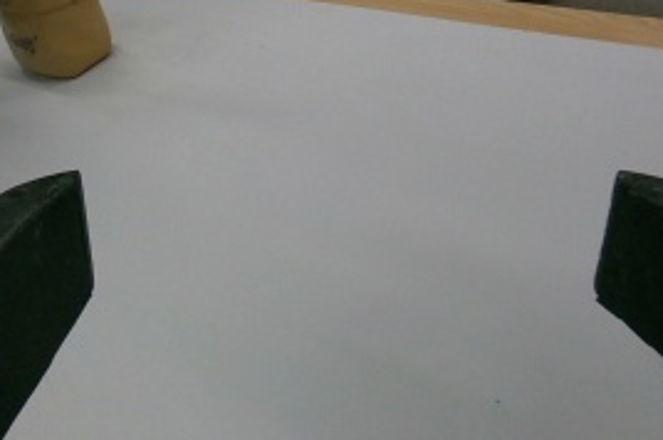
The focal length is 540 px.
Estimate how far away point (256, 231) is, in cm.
28.1
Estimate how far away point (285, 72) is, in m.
0.404
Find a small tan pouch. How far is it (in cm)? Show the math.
Location: (53, 16)
Opposite edges: (6, 34), (96, 0)
Size in the image = √((96 - 6)² + (34 - 0)²) = 96 px
Real size ≈ 7.3 cm
Distance from the camera = focal length × real size / size in the image = 540 × 7.3 / 96 = 41.1 cm
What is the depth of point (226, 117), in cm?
36.6
